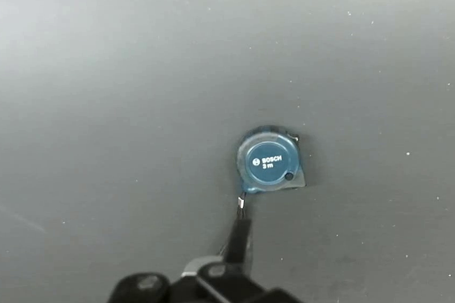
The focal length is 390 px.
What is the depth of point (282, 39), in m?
0.361
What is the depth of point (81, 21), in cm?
34.9
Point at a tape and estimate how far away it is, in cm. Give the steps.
Position in the image: (269, 160)
Endpoints: (236, 163), (299, 155)
Span in the image = sqrt((299 - 236)^2 + (163 - 155)^2) = 64 px
Real span ≈ 5.9 cm
Distance from the camera = focal length * real span / span in the image = 390 * 5.9 / 64 = 36.0 cm
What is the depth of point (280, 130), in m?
0.364
